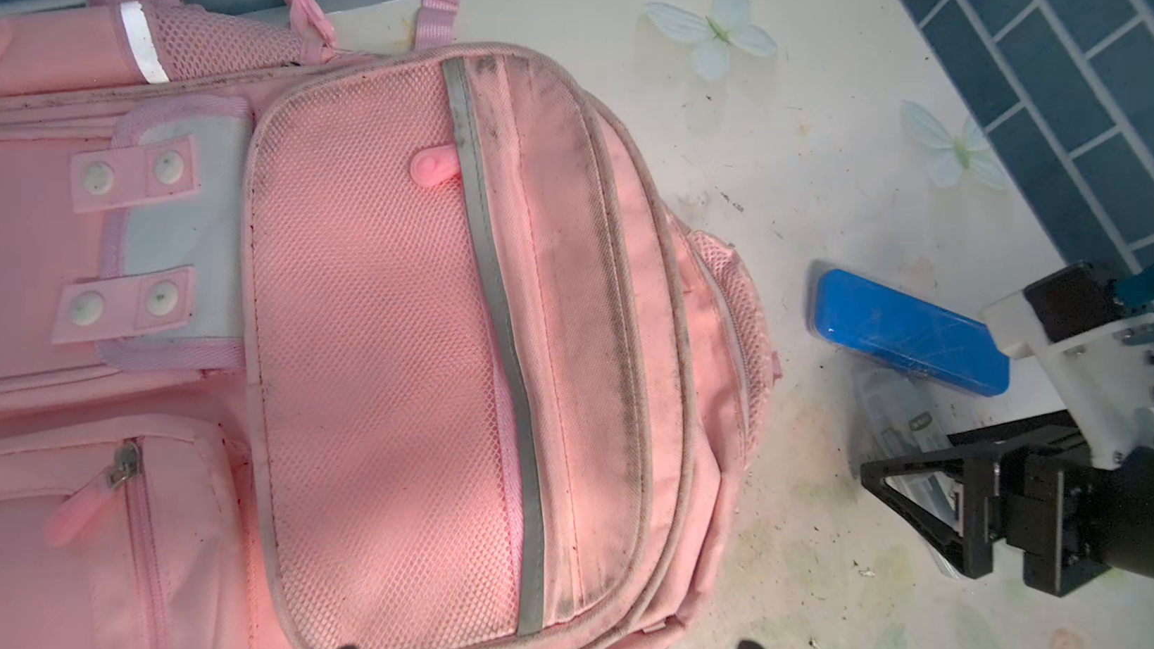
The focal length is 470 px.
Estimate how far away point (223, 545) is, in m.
0.19
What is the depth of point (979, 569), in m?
0.24
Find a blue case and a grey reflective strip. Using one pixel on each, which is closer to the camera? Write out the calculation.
Blue case: at (879, 322), depth ≈ 34.1 cm
Grey reflective strip: at (456, 72), depth ≈ 20.5 cm
Compare the depths: 20.5 < 34.1
Closer to the camera: grey reflective strip
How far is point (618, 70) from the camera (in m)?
0.37
